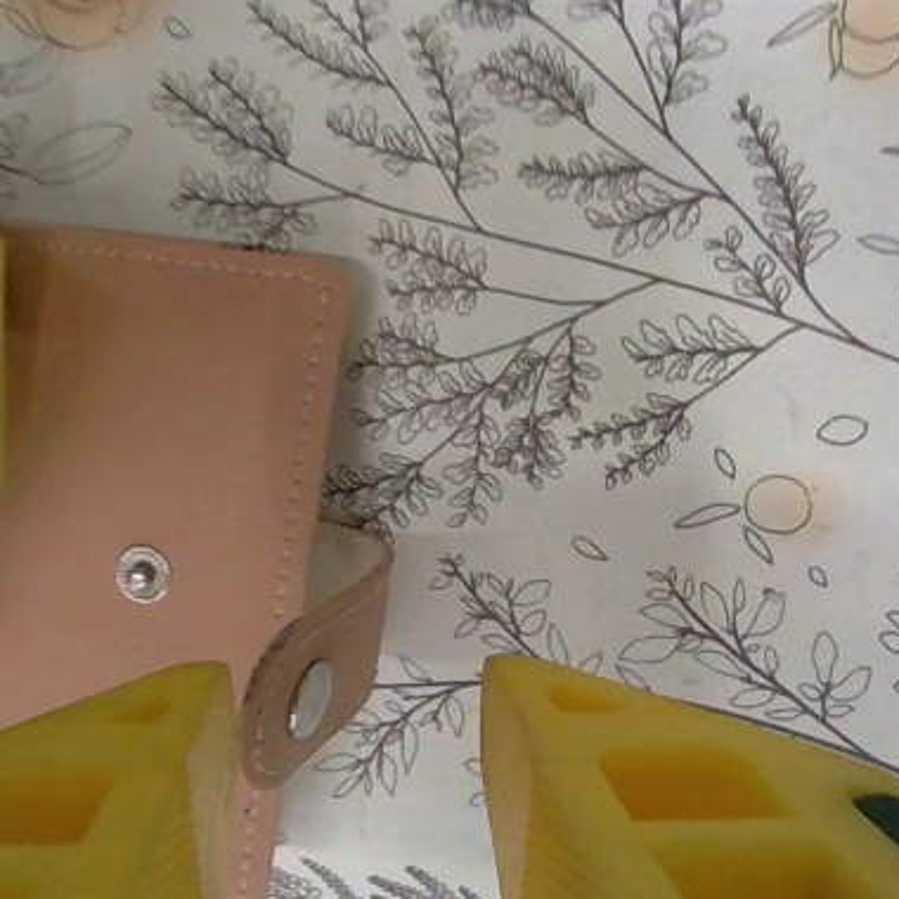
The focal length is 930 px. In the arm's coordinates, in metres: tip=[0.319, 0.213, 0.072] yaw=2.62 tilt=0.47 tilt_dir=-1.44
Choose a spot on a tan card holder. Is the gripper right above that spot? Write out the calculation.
Tan card holder: pixel (154, 538)
Spot straight below the gripper: (458, 552)
Gap right in the picture ≈ -0.045 m
Gap up in the picture ≈ 0.003 m
Picture right, in the arm's axes = (cos(yaw), sin(yaw)) = (cos(2.62), sin(2.62)) = (-0.867, 0.498)
Picture up, in the arm's axes = (-sin(yaw), cos(yaw)) = (-0.498, -0.867)
Move = gap right × picture right + gap up × picture up = -0.045 × (-0.867, 0.498) + 0.003 × (-0.498, -0.867) = (0.038, -0.025) m
New position = tip + move = (0.319, 0.213) + (0.038, -0.025) = (0.357, 0.188) m
Length of the move = √(0.038² + (-0.025)²) = 0.045 m
Lined up (within 0.02 m)? 0.045 ≥ 0.02, so no
